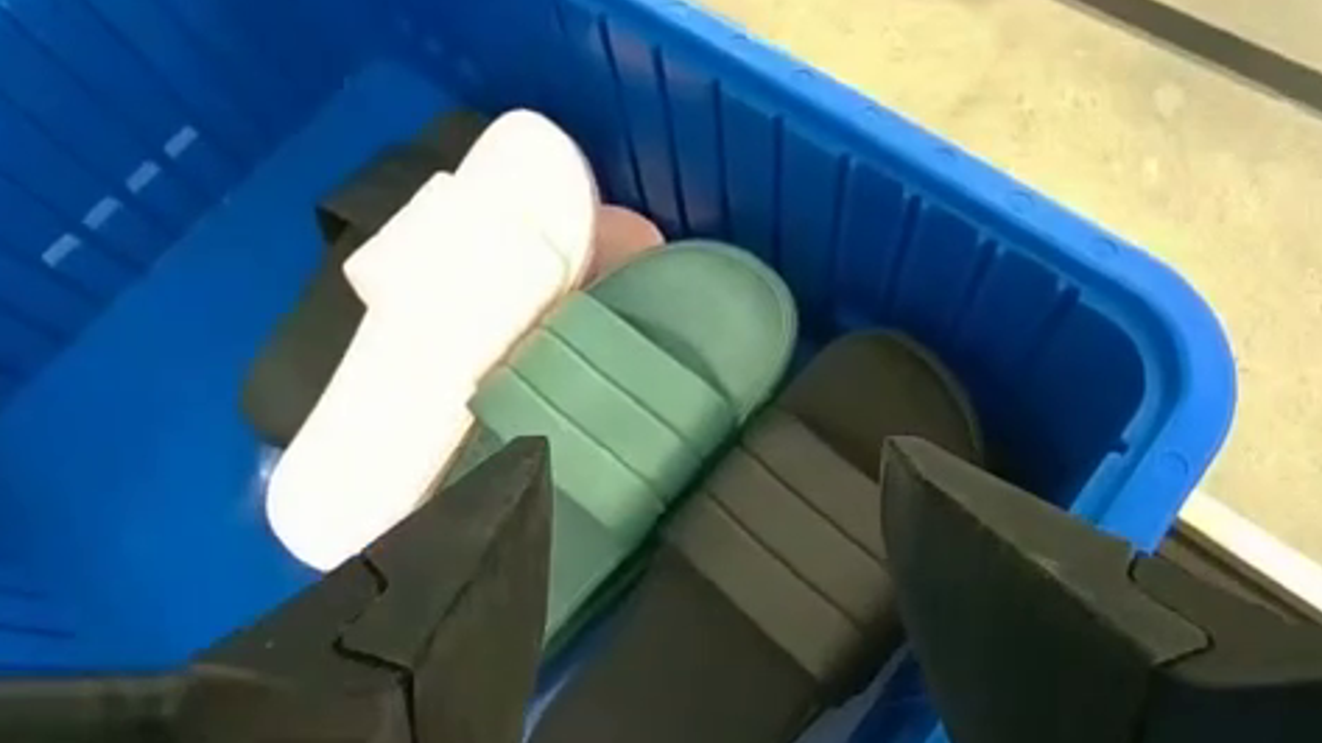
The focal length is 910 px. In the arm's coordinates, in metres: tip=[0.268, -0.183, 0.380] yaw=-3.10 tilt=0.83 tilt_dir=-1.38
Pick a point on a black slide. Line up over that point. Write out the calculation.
Black slide: at (753, 632)
Spot straight below the gripper: (789, 673)
Offset right in the image ≈ -0.013 m
Offset up in the image ≈ 0.015 m
Image right, in the arm's axes = (cos(yaw), sin(yaw)) = (cos(-3.10), sin(-3.10)) = (-0.999, -0.042)
Image up, in the arm's axes = (-sin(yaw), cos(yaw)) = (0.042, -0.999)
Move = offset right × image right + offset up × image up = -0.013 × (-0.999, -0.042) + 0.015 × (0.042, -0.999) = (0.014, -0.014) m
New position = tip + move = (0.268, -0.183) + (0.014, -0.014) = (0.282, -0.197) m
Length of the move = √(0.014² + (-0.014)²) = 0.01980 m
Lined up before the move (within 0.02 m)? 0.01980 < 0.02, so yes
